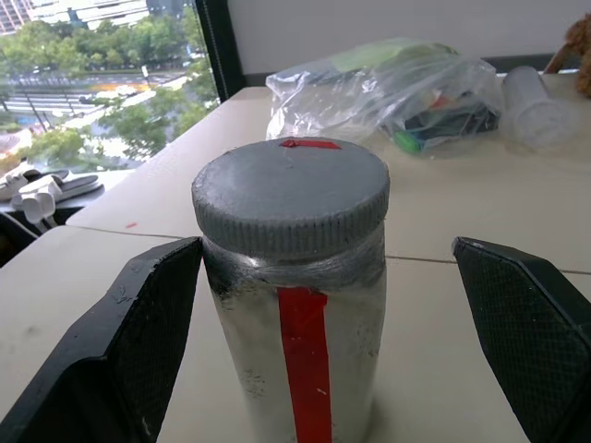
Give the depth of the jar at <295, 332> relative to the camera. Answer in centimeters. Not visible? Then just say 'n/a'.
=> 8.0 centimetres
